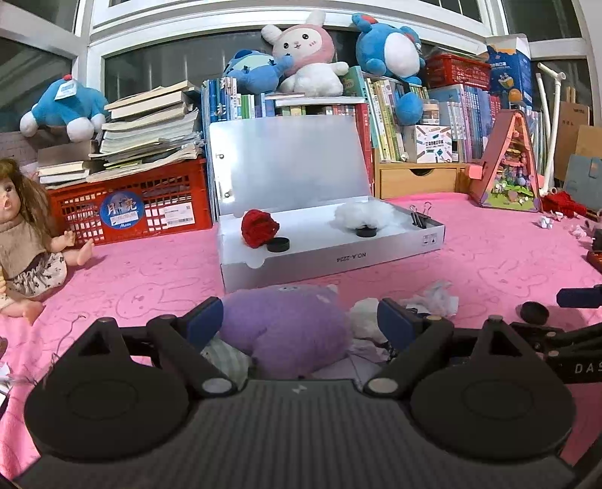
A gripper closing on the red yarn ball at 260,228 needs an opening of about 5 cm.
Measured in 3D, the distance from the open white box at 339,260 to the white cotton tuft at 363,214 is 15 cm.
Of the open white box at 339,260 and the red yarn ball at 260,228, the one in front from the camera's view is the open white box.
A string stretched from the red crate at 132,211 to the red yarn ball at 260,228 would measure 30 cm.
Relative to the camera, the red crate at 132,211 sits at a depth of 50 cm.
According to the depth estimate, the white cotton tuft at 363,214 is 44 cm from the camera.
